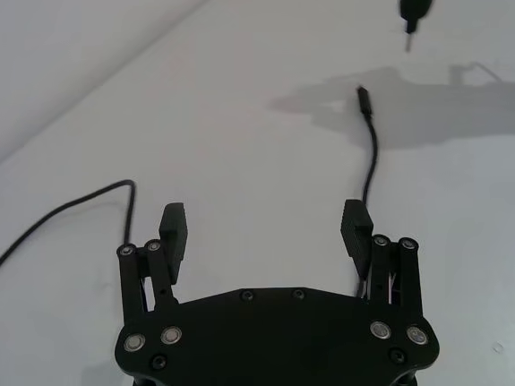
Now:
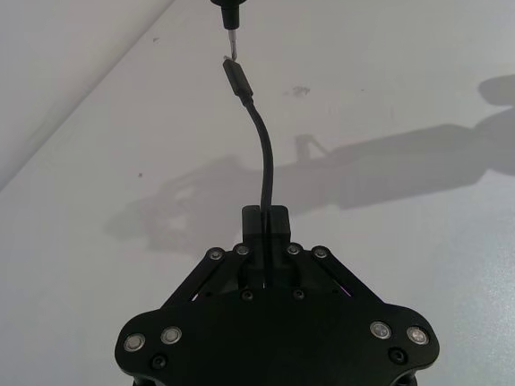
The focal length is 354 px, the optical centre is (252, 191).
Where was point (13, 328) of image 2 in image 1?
[130, 178]
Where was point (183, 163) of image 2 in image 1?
[286, 78]
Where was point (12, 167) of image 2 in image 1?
[134, 62]
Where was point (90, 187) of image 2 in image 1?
[201, 86]
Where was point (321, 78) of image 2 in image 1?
[434, 22]
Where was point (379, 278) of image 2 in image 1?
[449, 195]
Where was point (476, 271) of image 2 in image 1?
out of view
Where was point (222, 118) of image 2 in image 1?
[329, 46]
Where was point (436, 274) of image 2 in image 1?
[505, 201]
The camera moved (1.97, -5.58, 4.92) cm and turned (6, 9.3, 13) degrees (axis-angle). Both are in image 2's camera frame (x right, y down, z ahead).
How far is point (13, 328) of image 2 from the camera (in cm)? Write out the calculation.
Same point in image 1: (130, 178)
Lens distortion: small
Without the rotation = (130, 178) rotated by (-6, -9.3, -13) degrees = (65, 252)
Parallax in y = 252 - 328 = -76 px
Pixels from centre = 252 - 191 = 61 px
Depth = (focal length × move down - pixels from centre × move ahead) / parallax = (354 × (-5.58) - 61 × 4.92) / (-76) = (-1975.32 - 300.12) / (-76) = -2275.44 / (-76) = 29.9 cm
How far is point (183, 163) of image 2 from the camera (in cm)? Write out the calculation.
Same point in image 1: (286, 78)
Lens distortion: small
Without the rotation = (286, 78) rotated by (-6, -9.3, -13) degrees = (207, 119)
Parallax in y = 119 - 163 = -44 px
Pixels from centre = 119 - 191 = -72 px
Depth = (focal length × move down - pixels from centre × move ahead) / parallax = (354 × (-5.58) - (-72) × 4.92) / (-44) = (-1975.32 - (-354.24)) / (-44) = -1621.08 / (-44) = 36.8 cm
